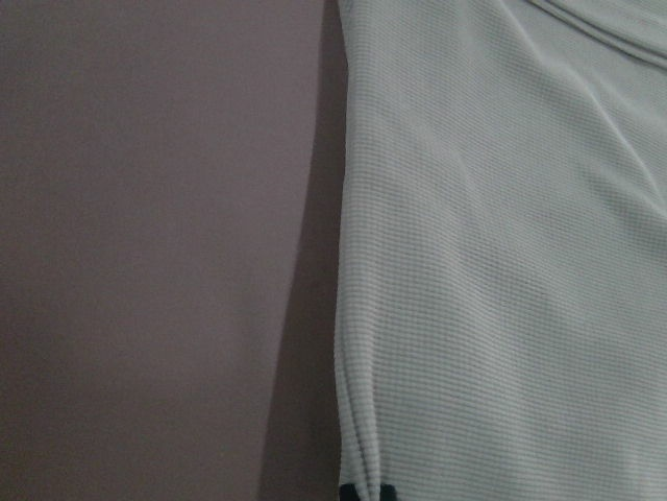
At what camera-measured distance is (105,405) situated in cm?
14.6

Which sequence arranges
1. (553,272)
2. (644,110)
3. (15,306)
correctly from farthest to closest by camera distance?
(644,110) > (553,272) > (15,306)

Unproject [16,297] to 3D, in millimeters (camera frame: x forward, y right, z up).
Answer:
(145, -95, -13)

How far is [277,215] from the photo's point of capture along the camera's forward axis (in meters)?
0.179

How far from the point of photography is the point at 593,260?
8.97 inches

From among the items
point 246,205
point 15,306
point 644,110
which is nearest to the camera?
point 15,306

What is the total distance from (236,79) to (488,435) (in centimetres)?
16.2

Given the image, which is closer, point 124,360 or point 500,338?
point 124,360

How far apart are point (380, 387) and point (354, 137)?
0.093 metres

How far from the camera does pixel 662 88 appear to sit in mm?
275

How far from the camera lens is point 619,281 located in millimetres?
231

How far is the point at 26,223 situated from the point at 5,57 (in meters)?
0.057

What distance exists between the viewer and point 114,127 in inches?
6.50

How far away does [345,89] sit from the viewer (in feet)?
0.660

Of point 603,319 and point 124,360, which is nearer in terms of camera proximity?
point 124,360

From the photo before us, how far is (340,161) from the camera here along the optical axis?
0.634ft

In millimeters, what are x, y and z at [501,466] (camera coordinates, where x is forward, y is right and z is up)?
(178, 62, -78)

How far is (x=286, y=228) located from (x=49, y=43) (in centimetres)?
10.2

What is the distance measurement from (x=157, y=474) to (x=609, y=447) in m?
0.181

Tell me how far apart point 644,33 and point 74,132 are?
0.991ft

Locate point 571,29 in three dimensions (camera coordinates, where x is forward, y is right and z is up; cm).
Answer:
(25.6, 12.6, 11.8)

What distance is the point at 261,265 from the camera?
17.2 cm

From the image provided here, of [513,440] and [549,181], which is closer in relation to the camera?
[513,440]
